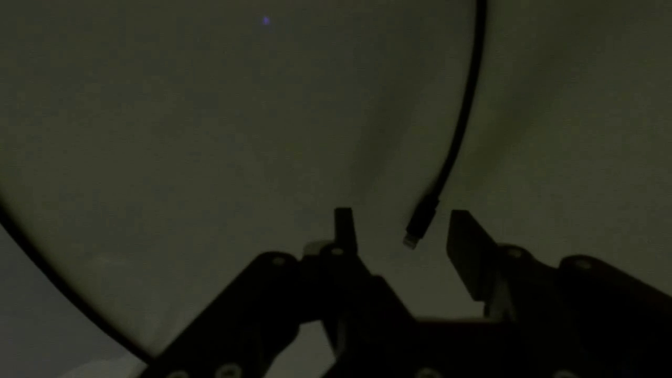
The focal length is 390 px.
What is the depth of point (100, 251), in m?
0.188
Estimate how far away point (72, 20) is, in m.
0.150
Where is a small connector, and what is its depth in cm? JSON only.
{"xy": [426, 209], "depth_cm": 18.5}
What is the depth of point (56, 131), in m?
0.165
